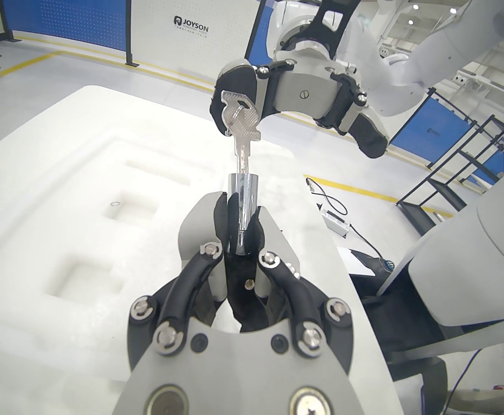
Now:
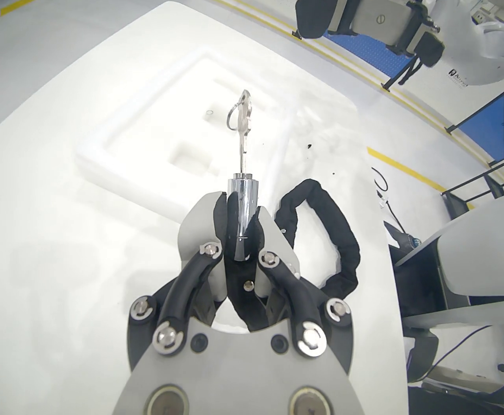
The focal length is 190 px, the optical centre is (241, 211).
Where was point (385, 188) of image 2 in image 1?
[345, 212]
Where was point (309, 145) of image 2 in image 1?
hidden
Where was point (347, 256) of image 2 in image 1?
hidden
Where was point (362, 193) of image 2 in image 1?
[316, 244]
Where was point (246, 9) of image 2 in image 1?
[187, 81]
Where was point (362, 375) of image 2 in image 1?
out of view
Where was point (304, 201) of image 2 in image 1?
hidden
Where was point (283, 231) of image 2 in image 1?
hidden
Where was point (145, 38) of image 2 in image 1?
[52, 129]
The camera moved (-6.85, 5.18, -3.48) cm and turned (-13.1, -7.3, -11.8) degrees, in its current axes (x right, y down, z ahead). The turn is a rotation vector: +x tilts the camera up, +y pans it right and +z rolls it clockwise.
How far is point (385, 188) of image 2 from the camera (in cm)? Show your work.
Match in image 1: (345, 212)
Lens distortion: too large to triangulate
Depth by eye ≈ 155.2 cm
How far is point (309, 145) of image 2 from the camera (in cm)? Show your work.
Match in image 1: hidden, so can't triangulate
Depth by eye ≈ 38.2 cm
